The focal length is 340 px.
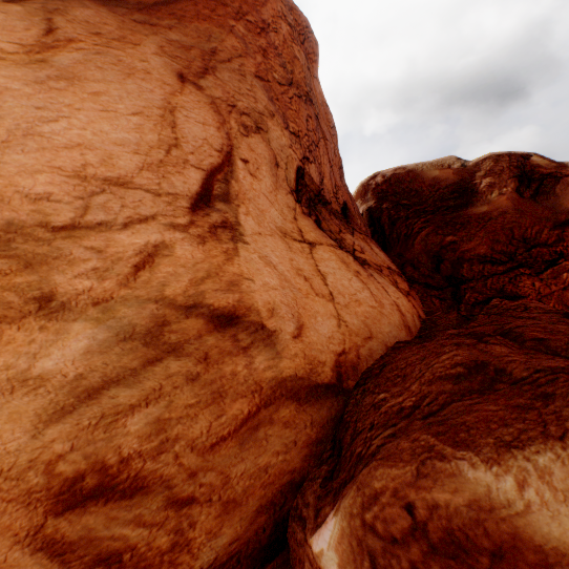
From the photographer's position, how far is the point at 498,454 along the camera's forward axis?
11.2 ft

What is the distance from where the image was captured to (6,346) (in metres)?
4.60

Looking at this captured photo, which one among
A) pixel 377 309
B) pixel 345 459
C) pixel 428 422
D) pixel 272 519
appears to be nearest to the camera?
pixel 428 422

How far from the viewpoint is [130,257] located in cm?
528

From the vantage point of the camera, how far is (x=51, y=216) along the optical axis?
5.04m

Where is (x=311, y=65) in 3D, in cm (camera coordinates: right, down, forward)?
(109, -894, 1358)

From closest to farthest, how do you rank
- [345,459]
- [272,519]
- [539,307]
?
[345,459] < [272,519] < [539,307]

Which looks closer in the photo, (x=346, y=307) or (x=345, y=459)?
(x=345, y=459)

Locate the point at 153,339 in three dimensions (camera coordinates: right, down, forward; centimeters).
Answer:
(-207, 87, 530)

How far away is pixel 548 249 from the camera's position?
15.6 m

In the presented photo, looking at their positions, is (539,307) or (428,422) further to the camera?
(539,307)

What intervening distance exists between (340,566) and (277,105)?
32.8 feet

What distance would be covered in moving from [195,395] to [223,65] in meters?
8.14

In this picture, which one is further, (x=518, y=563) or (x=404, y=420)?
(x=404, y=420)

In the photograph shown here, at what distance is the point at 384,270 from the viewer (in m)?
9.41

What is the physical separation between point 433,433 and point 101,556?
4.82m

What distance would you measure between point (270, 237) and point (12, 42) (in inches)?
235

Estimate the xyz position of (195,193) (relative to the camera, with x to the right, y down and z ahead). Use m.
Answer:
(-1.71, -1.75, 6.41)

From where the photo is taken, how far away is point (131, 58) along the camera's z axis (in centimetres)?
701

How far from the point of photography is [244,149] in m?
7.63

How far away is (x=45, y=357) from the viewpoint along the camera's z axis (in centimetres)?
469

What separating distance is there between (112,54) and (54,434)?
720 cm

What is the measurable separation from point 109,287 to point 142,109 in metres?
3.68
